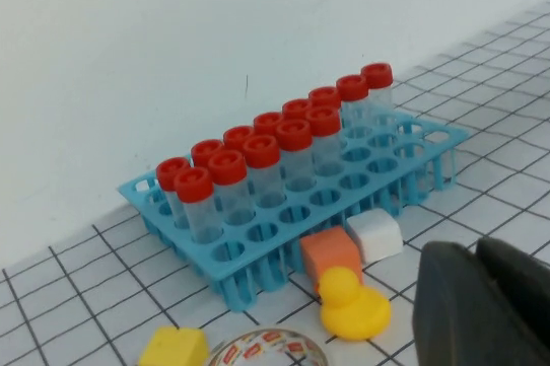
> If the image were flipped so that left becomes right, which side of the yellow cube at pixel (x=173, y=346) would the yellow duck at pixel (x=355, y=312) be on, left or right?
Left.
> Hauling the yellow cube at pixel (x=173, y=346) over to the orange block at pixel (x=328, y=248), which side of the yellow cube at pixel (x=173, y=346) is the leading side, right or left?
Right.
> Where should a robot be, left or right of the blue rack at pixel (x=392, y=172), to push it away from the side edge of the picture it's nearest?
Right.
